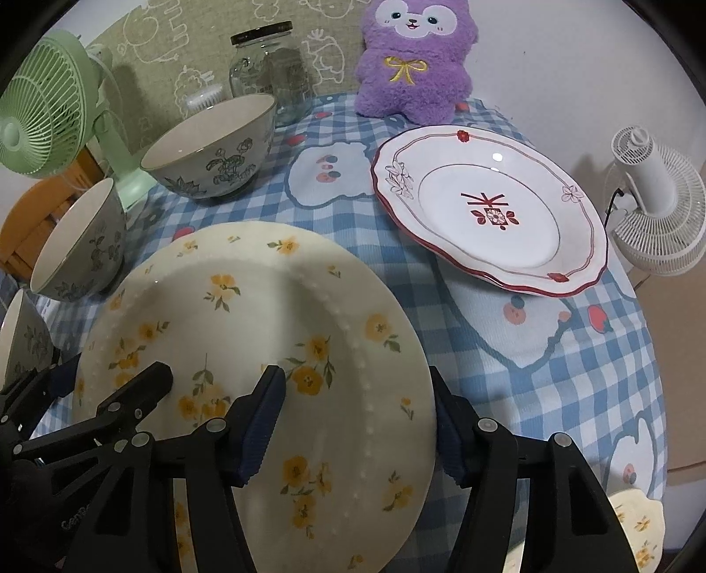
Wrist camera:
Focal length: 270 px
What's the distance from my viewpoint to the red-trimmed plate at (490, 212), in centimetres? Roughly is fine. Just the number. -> 17
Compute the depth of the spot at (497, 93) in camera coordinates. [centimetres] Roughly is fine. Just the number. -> 29
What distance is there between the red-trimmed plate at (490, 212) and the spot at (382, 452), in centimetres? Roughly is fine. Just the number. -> 17
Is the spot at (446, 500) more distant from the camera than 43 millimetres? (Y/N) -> Y
